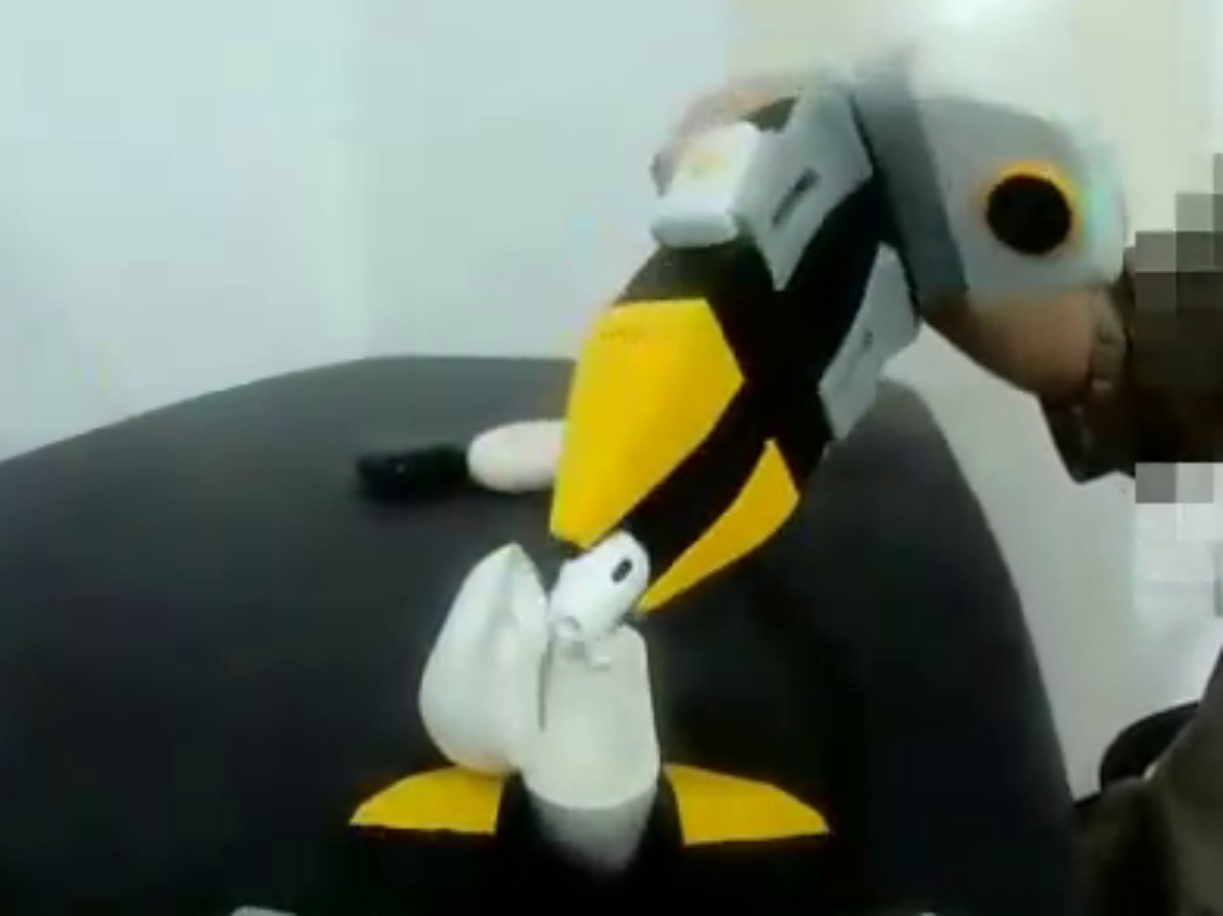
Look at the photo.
Can you tell me which is farther away, the open charging case or the dark table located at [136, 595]?

the dark table

How far from the camera would you say the earphone is in cm? Round it. Say it as you would aloud.

twelve centimetres

How much does the earphone measure along its longest side in cm? Round it. Say it as you would aloud.

two centimetres

Based on this photo, what's the distance between the dark table and the earphone located at [598, 586] in cm? Round it. Say it as you would aloud.

twenty centimetres

